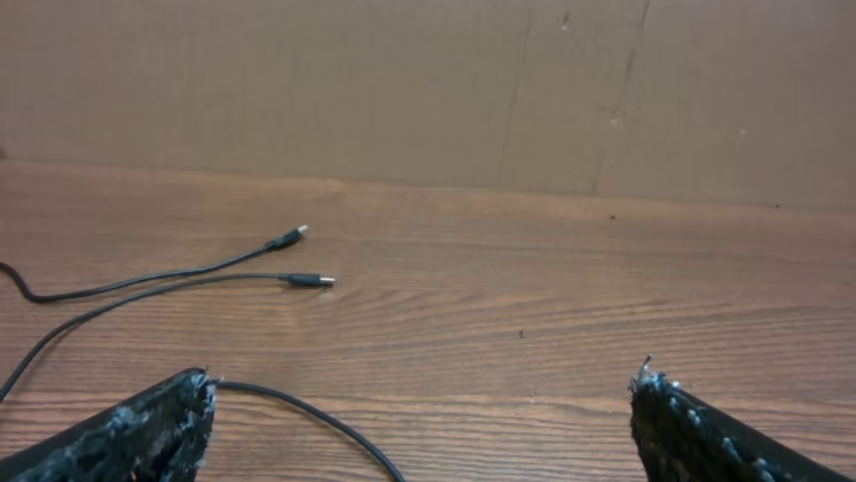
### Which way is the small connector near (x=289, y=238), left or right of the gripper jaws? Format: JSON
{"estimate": "left"}

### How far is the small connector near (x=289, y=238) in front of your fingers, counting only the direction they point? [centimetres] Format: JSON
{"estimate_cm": 33.7}

